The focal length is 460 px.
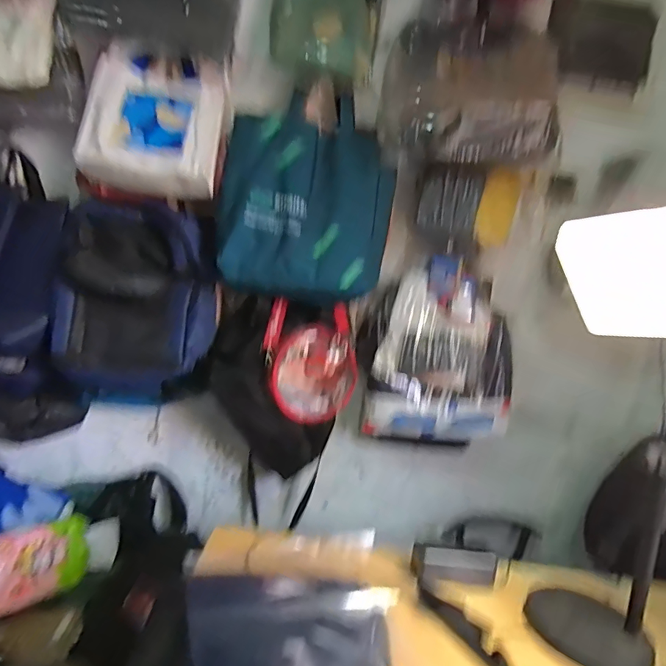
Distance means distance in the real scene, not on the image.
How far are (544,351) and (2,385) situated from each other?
1425mm

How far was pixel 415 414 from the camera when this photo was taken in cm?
119.3

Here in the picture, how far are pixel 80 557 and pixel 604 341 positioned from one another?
145.8 centimetres

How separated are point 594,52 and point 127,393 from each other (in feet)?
5.078

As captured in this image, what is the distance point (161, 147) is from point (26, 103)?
36.9 centimetres

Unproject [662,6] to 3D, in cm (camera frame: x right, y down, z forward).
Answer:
(88.0, -87.4, 124.3)

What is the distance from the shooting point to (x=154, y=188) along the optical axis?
108.6 cm

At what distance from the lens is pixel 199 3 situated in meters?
1.125

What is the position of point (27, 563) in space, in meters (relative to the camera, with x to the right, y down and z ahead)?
(-0.698, 0.525, 1.059)

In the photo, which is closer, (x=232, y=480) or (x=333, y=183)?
(x=333, y=183)

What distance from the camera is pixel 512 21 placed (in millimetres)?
1095

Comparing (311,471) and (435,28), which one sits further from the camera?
(311,471)

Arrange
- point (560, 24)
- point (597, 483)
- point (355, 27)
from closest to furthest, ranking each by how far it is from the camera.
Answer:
point (355, 27), point (560, 24), point (597, 483)

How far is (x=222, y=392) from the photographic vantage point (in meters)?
1.169

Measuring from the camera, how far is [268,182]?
1.072 meters

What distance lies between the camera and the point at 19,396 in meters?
1.175

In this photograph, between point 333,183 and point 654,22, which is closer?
point 333,183

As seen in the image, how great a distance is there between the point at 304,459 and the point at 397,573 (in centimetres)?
56.9

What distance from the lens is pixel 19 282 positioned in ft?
3.687

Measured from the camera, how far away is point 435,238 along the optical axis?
46.00 inches

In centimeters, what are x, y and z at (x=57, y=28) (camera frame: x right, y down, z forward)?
(-62.9, -69.3, 105.9)

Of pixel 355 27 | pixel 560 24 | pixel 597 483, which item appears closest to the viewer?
pixel 355 27

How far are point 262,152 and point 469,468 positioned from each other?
40.97 inches
